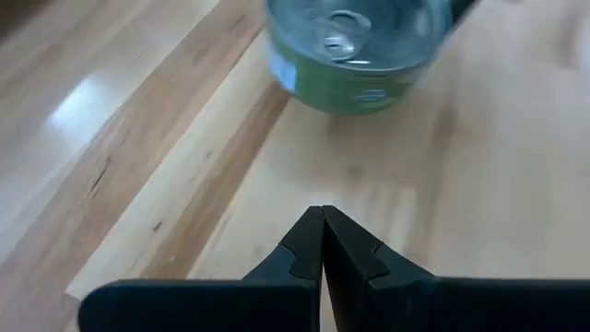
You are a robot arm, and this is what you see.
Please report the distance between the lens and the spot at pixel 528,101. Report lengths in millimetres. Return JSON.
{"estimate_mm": 192}
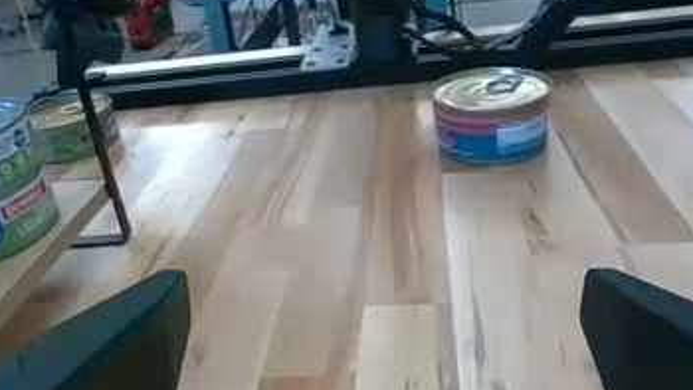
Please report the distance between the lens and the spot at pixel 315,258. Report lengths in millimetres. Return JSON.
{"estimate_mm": 367}
